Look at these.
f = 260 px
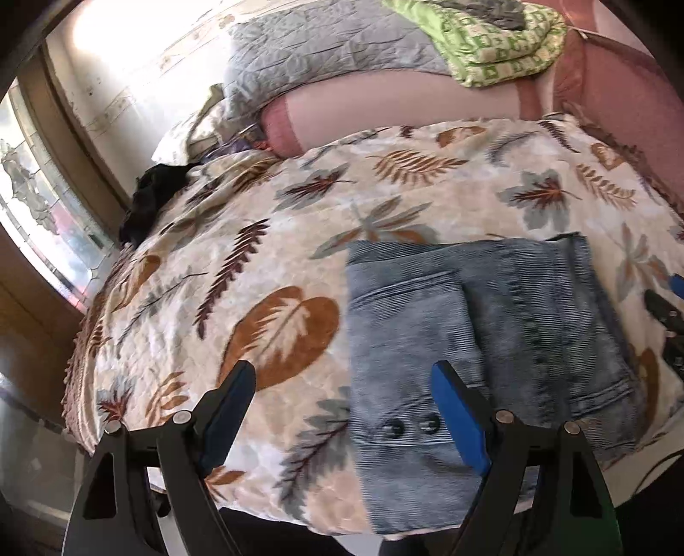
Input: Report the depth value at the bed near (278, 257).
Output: 0.346 m
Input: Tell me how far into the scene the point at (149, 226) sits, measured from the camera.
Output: 0.598 m
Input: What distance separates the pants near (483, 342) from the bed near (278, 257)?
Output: 0.278 m
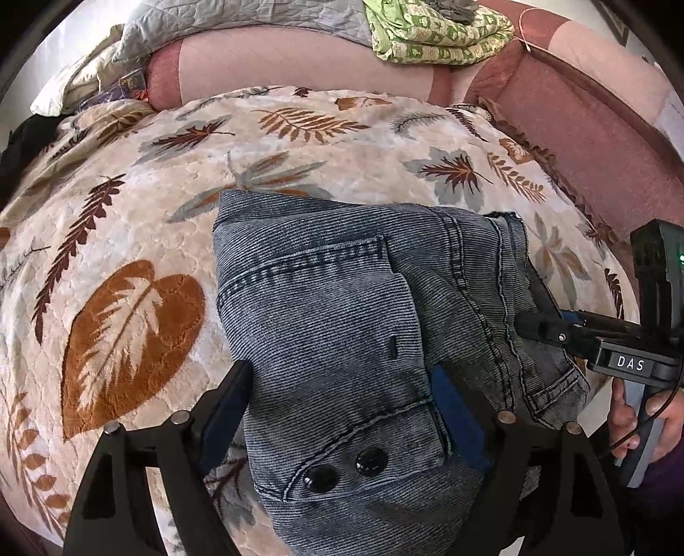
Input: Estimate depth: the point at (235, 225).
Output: 0.130 m
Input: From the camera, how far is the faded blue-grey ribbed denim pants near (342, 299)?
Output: 0.112 m
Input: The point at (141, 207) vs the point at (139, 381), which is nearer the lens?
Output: The point at (139, 381)
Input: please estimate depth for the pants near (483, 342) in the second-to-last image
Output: 0.143 m
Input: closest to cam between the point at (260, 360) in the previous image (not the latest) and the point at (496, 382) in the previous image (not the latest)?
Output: The point at (496, 382) in the previous image (not the latest)
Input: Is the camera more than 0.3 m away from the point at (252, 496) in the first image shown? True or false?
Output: False
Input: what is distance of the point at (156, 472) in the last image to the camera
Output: 0.094 m
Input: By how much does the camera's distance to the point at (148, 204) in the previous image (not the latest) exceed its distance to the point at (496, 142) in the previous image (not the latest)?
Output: 0.198 m
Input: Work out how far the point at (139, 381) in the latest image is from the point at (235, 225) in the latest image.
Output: 0.113 m
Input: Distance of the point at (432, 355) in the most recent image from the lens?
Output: 0.108 m
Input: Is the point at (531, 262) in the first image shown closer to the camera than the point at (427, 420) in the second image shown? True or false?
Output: False
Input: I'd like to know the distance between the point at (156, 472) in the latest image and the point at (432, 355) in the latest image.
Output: 0.163 m
